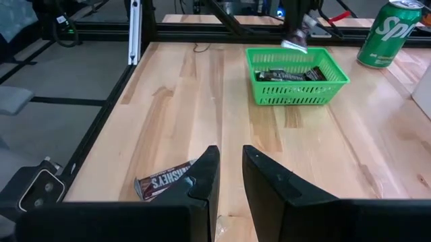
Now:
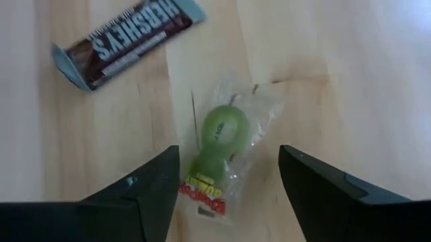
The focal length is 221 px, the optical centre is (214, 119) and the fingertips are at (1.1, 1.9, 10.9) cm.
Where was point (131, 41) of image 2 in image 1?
[168, 182]
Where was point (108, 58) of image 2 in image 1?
[157, 188]
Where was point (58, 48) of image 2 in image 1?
[136, 178]
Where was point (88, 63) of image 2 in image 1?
[147, 188]
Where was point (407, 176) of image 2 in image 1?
out of view
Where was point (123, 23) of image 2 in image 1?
[167, 174]
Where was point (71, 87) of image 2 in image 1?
[136, 197]
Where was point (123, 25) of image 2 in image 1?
[167, 174]
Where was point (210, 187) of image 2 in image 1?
out of view
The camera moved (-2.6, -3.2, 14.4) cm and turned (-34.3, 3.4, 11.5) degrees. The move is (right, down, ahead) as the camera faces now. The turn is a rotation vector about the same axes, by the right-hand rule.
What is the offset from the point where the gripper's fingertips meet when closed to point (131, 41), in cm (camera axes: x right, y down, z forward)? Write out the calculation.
In image 1: (168, 182)
Lens distortion: small
Without the rotation = (168, 182) rotated by (34.3, -3.4, -11.5) degrees = (154, 56)
Disparity in x = 154 - 131 = 23 px
Pixels from centre = 154 - 214 = -60 px
Depth = (focal length × move right - pixels from centre × move ahead) / disparity = (221 × (-2.6) - (-60) × 14.4) / 23 = (-574.6 - (-864)) / 23 = 289.4 / 23 = 12.6 cm
Right of the camera = (x - centre x) × depth / focal length = (131 - 214) × 12.6 / 221 = -4.7 cm
Down from the camera = (y - centre y) × depth / focal length = (41 - 119) × 12.6 / 221 = -4.4 cm
Offset = (right, down, depth) - fingertips = (-4.7, -4.4, 12.6) - (1.1, 1.9, 10.9) = (-5.8, -6.3, 1.7) cm
Between the fingers? no
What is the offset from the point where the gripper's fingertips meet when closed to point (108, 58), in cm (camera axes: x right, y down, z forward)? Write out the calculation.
In image 1: (157, 188)
Lens distortion: small
Without the rotation = (157, 188) rotated by (34.3, -3.4, -11.5) degrees = (145, 64)
Disparity in x = 145 - 108 = 37 px
Pixels from centre = 145 - 214 = -69 px
Depth = (focal length × move right - pixels from centre × move ahead) / disparity = (221 × (-2.6) - (-69) × 14.4) / 37 = (-574.6 - (-993.6)) / 37 = 419 / 37 = 11.3 cm
Right of the camera = (x - centre x) × depth / focal length = (108 - 214) × 11.3 / 221 = -5.4 cm
Down from the camera = (y - centre y) × depth / focal length = (58 - 119) × 11.3 / 221 = -3.1 cm
Offset = (right, down, depth) - fingertips = (-5.4, -3.1, 11.3) - (1.1, 1.9, 10.9) = (-6.5, -5.0, 0.4) cm
Between the fingers? no
